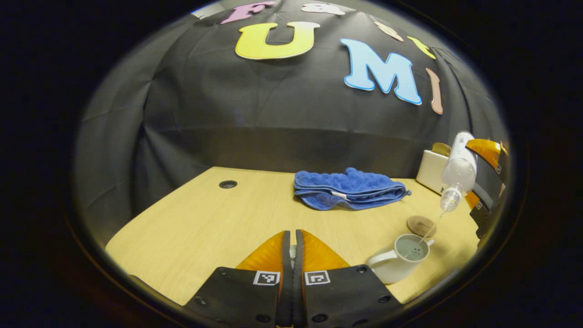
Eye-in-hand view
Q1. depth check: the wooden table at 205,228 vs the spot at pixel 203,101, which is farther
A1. The spot at pixel 203,101.

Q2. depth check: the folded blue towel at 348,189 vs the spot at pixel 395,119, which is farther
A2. The spot at pixel 395,119.

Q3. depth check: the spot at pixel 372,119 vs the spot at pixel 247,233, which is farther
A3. The spot at pixel 372,119.

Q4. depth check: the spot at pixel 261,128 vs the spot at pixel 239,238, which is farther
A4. The spot at pixel 261,128.

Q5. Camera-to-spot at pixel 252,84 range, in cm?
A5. Approx. 43.0cm.

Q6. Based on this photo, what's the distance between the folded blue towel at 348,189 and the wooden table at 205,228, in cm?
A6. Approx. 36.5cm.

